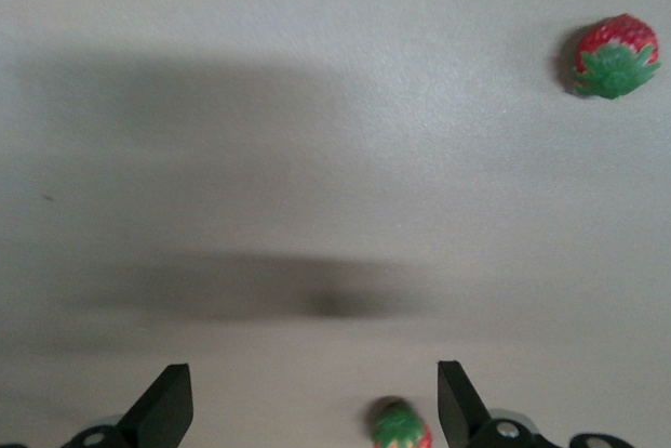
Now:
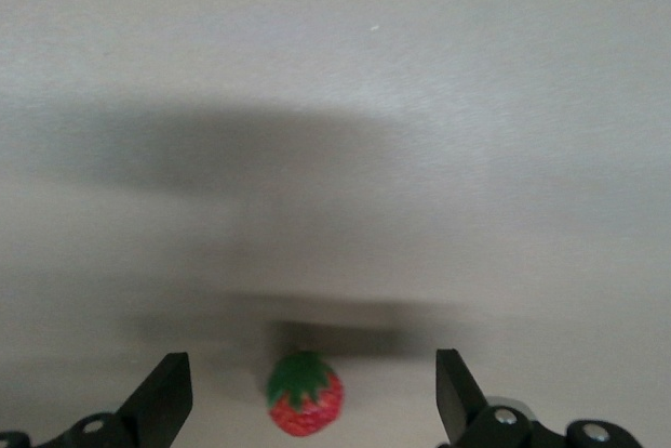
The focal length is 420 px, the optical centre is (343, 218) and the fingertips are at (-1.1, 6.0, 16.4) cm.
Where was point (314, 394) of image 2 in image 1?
[416, 443]
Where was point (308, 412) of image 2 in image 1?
out of view
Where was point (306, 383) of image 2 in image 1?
[410, 434]
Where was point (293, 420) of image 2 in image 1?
out of view
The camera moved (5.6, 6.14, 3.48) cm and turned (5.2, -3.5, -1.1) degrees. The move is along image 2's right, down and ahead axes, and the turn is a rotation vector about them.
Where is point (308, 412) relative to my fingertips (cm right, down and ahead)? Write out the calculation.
In image 1: out of view, so can't triangulate
Depth by eye ≈ 16.7 cm
Right of the camera = (x - centre x) * depth / focal length = (308 - 343) * 16.7 / 420 = -1.4 cm
Down from the camera = (y - centre y) * depth / focal length = (412 - 218) * 16.7 / 420 = 7.7 cm
Offset = (right, down, depth) - fingertips = (-1.4, 7.7, 16.7) - (-1.1, 6.0, 16.4) = (-0.3, 1.7, 0.3) cm
Would closing now pinch that exact spot? no
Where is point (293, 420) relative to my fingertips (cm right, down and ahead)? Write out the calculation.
In image 1: out of view, so can't triangulate
Depth by eye ≈ 16.7 cm
Right of the camera = (x - centre x) * depth / focal length = (293 - 343) * 16.7 / 420 = -2.0 cm
Down from the camera = (y - centre y) * depth / focal length = (420 - 218) * 16.7 / 420 = 8.0 cm
Offset = (right, down, depth) - fingertips = (-2.0, 8.0, 16.7) - (-1.1, 6.0, 16.4) = (-0.9, 2.0, 0.3) cm
Would closing now pinch that exact spot? no
